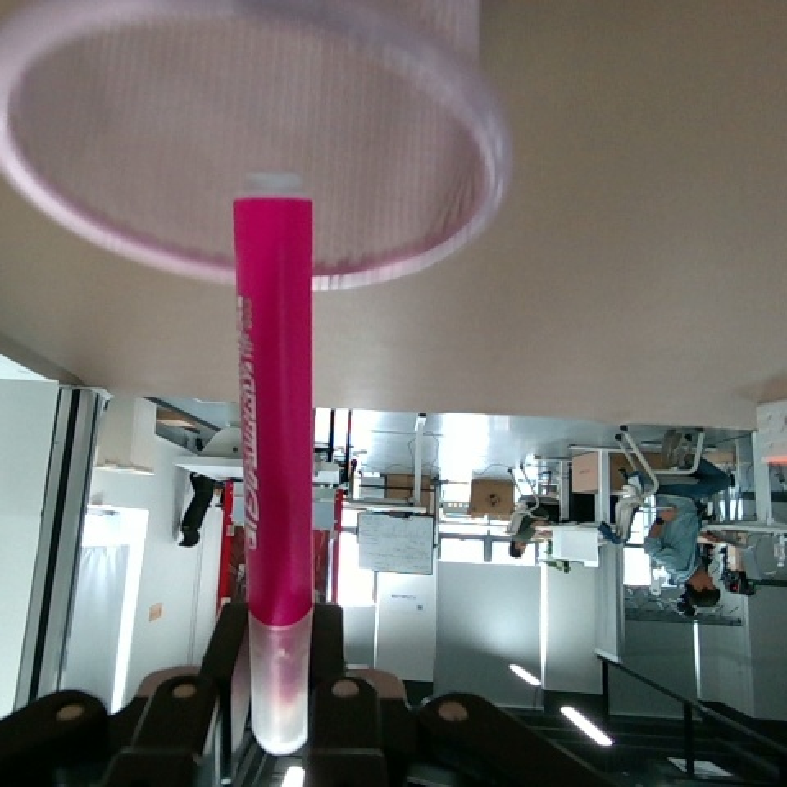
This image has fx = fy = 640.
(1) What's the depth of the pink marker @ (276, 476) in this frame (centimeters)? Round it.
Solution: 12 centimeters
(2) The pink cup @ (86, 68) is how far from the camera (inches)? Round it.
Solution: 5 inches
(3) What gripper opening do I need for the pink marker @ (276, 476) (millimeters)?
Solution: 13 millimeters
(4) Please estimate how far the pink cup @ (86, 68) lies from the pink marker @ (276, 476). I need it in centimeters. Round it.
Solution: 9 centimeters
